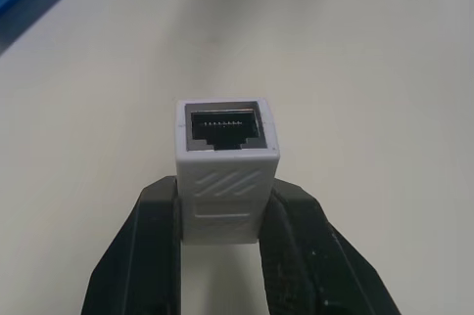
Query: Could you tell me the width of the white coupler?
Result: It's about 2.0 cm across.
